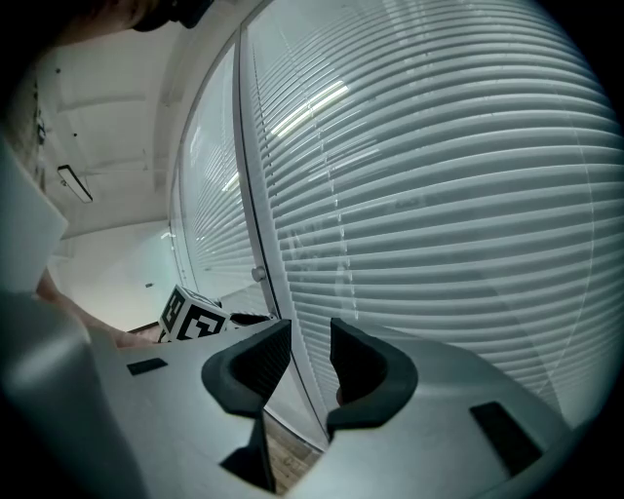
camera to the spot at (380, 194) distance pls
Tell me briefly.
The estimated depth of the spot at (380, 194) from the camera is 173 mm.
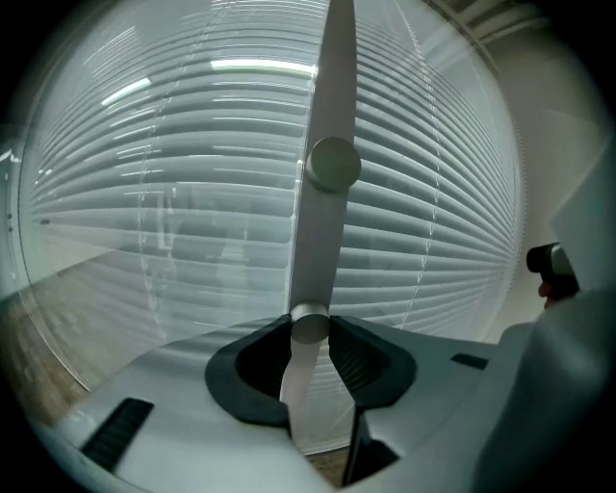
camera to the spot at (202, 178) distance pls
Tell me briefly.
The estimated depth of the spot at (202, 178) from the camera is 99 mm.
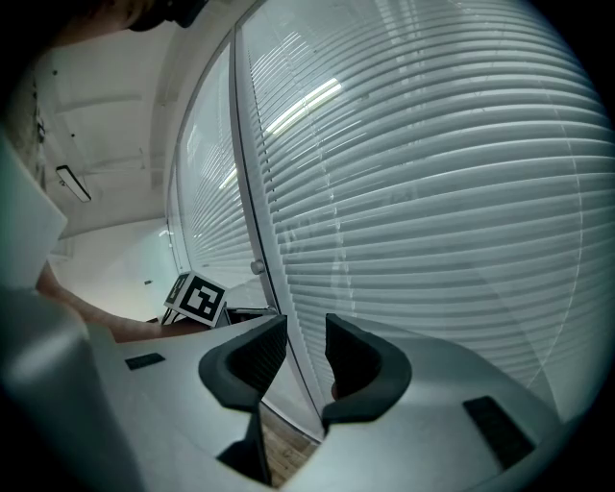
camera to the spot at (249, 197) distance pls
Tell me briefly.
The estimated depth of the spot at (249, 197) from the camera is 292 mm.
